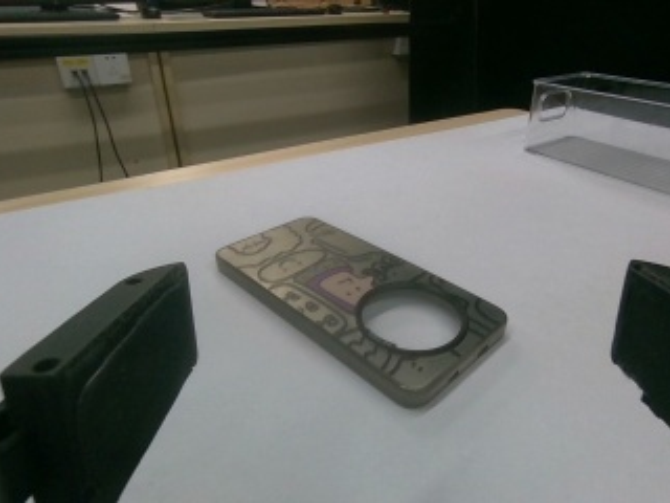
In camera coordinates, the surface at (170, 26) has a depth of 40.6 inches.
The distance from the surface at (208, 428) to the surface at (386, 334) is 3.7 inches.
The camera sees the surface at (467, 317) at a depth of 8.8 inches.
